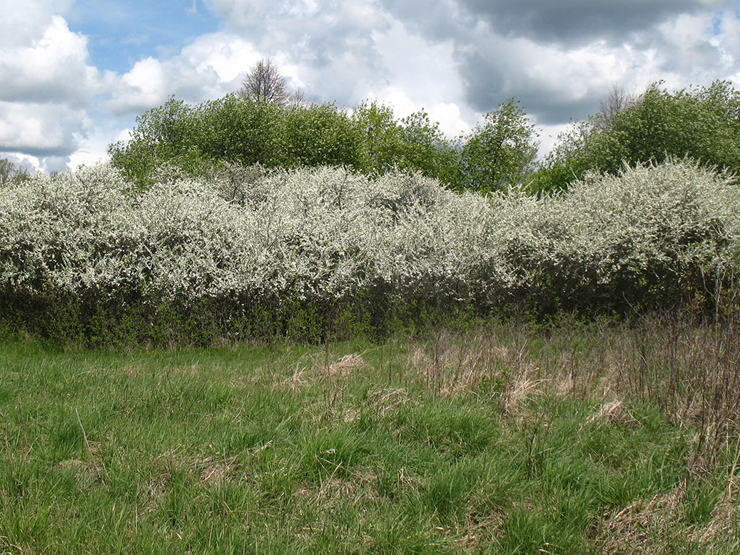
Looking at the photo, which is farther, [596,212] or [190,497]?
[596,212]

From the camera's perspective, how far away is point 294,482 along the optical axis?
12.2ft

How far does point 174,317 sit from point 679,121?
2571cm

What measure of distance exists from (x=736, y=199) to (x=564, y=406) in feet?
31.0

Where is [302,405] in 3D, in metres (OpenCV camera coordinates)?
(-0.60, 1.11, 5.15)

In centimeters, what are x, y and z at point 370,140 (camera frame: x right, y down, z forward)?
(-3, -848, 3633)

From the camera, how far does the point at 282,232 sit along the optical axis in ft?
34.6

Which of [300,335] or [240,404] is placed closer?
[240,404]

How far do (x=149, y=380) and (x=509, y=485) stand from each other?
3.89m

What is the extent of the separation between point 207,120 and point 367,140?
9169mm

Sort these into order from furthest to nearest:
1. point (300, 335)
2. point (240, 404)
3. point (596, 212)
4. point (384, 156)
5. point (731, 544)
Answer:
point (384, 156) > point (596, 212) > point (300, 335) > point (240, 404) > point (731, 544)

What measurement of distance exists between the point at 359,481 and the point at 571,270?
27.3ft

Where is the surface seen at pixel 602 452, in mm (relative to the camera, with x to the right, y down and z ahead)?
(1637, 1235, 4357)

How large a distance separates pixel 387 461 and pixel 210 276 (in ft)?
22.2

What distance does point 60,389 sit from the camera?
5.78m

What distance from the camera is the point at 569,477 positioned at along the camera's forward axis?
382 cm

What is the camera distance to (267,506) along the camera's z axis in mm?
3440

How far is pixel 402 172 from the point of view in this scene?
21.4 m

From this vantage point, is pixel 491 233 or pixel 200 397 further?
pixel 491 233

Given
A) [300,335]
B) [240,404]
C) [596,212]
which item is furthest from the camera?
[596,212]

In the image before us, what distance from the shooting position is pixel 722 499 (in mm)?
3544

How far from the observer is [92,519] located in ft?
10.3

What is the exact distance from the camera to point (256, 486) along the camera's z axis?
3.65 m
